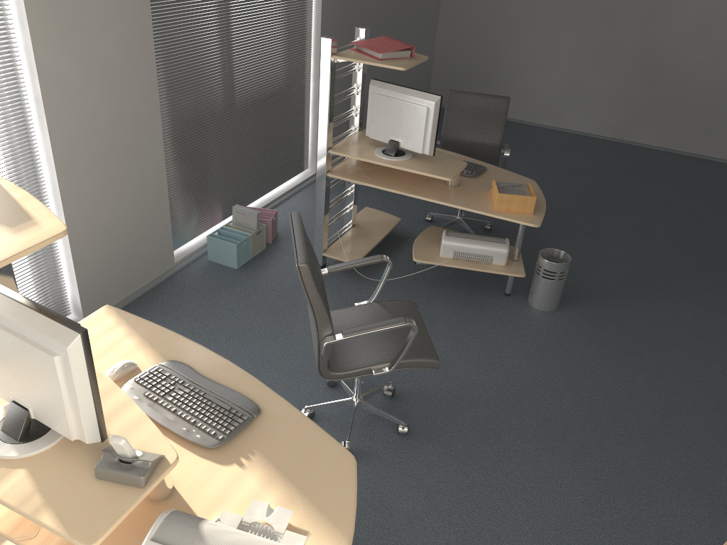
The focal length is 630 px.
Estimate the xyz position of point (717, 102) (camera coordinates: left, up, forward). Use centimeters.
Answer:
(-391, 188, 696)

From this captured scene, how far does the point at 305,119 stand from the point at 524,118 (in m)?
3.51

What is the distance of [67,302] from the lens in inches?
141

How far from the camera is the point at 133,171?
3.70m

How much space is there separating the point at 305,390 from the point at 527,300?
1.77 meters

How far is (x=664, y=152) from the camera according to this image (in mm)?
7317

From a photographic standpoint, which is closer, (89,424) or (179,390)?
(89,424)

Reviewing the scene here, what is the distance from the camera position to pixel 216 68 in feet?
14.0

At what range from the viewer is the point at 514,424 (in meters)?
3.25

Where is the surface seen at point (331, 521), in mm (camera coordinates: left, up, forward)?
(91, -716, 1807)

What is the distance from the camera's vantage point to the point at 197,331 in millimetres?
3741

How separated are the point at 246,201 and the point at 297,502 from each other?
3505 millimetres

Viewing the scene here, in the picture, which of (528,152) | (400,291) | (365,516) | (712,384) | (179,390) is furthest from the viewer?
(528,152)

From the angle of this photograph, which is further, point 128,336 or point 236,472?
point 128,336

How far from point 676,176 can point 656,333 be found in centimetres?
328

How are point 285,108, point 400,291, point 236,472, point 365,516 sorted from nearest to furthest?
1. point 236,472
2. point 365,516
3. point 400,291
4. point 285,108

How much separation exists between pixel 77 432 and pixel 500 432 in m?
2.13

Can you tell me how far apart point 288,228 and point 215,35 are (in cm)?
152

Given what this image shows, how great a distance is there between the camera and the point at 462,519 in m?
2.72

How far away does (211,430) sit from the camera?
2040 millimetres

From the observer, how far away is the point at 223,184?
185 inches

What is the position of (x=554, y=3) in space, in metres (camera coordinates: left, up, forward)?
(-2.18, 3.09, 7.22)

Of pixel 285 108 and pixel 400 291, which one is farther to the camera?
pixel 285 108
